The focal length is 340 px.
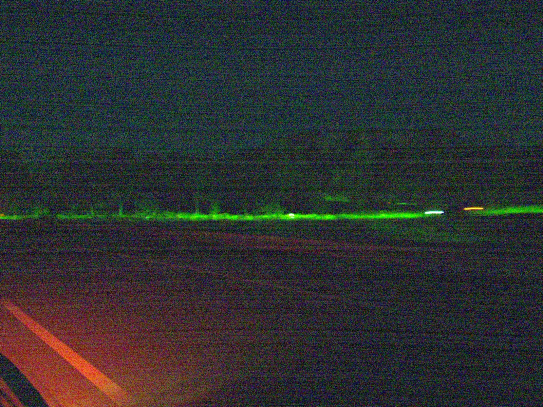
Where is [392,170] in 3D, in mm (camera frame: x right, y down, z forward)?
(19040, -5053, 53026)

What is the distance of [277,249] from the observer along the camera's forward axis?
771 centimetres

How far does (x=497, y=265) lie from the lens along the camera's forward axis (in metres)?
4.82

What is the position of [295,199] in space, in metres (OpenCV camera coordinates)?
(4.23, -0.62, 58.53)

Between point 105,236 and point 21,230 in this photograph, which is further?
point 21,230

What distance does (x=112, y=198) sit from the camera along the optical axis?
2462 inches

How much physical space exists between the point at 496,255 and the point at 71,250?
500 inches

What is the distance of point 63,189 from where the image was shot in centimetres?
8048

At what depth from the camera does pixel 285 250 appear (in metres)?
7.56

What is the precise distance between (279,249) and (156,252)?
5.18m

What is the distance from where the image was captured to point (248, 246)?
8339mm

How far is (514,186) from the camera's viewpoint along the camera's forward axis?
41.8 meters

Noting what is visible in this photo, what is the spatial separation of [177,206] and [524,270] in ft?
245

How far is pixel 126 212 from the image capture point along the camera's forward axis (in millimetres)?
77385

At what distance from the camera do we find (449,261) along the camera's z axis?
521 cm

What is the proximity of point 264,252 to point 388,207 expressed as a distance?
42.8 m

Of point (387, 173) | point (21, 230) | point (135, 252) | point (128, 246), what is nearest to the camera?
point (135, 252)

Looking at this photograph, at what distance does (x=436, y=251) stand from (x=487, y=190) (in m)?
44.7

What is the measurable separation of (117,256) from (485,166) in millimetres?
47273

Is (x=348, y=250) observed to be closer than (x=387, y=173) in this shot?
Yes

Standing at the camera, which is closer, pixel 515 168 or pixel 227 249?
pixel 227 249

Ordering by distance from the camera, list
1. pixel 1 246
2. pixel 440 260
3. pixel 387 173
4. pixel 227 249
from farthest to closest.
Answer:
1. pixel 387 173
2. pixel 1 246
3. pixel 227 249
4. pixel 440 260

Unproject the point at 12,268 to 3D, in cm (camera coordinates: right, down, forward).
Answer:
(-641, 158, 852)
